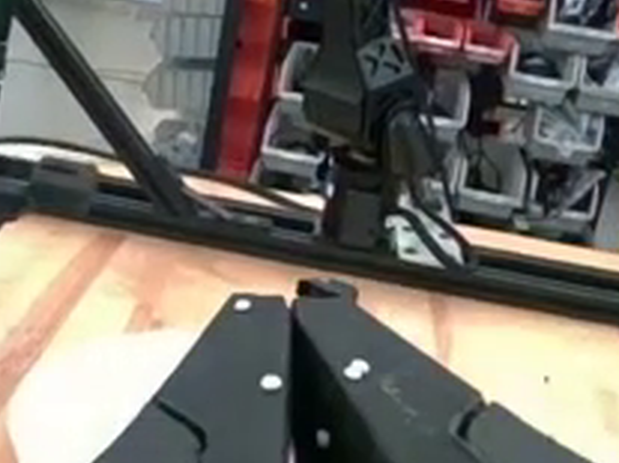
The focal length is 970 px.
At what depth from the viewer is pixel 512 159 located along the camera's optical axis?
2337mm

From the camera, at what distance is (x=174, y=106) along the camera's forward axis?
2.820 metres

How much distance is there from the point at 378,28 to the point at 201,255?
0.214 m

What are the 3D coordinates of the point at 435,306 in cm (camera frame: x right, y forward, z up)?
(8.8, 72.6, -5.3)

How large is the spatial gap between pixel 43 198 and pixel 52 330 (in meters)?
0.207

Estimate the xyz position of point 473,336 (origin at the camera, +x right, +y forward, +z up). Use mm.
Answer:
(110, 691, -70)

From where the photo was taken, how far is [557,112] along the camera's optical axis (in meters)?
2.250

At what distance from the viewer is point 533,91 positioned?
2212mm

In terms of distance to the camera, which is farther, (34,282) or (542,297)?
(542,297)

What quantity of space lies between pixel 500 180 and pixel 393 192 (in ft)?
5.454

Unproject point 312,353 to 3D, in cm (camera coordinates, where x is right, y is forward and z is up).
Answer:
(0.0, 8.9, -1.1)

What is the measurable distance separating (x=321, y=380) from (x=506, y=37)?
7.094ft

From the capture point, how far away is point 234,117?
2.641 metres

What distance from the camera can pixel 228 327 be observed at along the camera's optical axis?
3.65 inches

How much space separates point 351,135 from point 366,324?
0.628 metres

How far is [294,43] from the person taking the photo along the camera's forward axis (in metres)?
2.451

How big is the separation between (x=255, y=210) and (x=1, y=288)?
248 millimetres

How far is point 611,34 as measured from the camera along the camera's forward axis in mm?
2190

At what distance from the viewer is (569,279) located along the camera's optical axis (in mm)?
799

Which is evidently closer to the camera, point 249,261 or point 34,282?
point 34,282
